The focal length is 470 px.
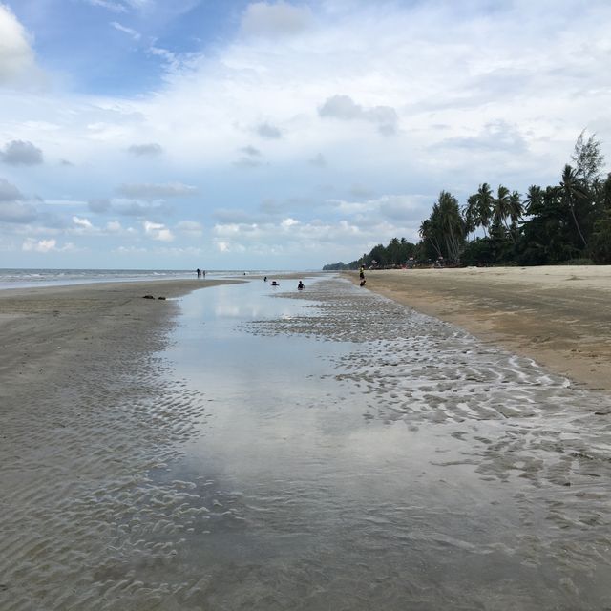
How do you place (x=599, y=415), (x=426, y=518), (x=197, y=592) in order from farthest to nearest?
(x=599, y=415) > (x=426, y=518) > (x=197, y=592)

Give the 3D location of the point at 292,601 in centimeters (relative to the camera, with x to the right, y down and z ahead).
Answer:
(-8, 191, 302)

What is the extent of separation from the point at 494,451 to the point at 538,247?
75.7 meters

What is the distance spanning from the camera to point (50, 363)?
36.9 ft

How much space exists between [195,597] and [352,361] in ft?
28.2

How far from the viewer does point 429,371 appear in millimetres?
10039

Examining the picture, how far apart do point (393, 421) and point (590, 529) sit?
128 inches

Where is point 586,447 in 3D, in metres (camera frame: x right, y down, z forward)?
(3.30, 1.66, 5.50)

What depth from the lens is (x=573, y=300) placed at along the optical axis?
20641 millimetres

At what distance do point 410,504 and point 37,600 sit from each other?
9.81 feet

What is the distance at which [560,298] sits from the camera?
867 inches

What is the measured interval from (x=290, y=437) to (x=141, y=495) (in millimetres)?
2182

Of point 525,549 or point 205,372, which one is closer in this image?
point 525,549

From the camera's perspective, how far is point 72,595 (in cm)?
312

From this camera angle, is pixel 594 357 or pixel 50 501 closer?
pixel 50 501

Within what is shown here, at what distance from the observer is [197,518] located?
163 inches

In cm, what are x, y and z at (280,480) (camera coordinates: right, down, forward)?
(-26, 183, 491)

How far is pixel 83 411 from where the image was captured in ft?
24.5

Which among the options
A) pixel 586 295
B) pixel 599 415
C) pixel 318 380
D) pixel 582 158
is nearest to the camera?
pixel 599 415

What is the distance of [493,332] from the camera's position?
15.1 m

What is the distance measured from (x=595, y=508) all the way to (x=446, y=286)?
39224mm

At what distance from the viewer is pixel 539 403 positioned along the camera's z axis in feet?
24.2

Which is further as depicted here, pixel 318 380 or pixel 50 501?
pixel 318 380
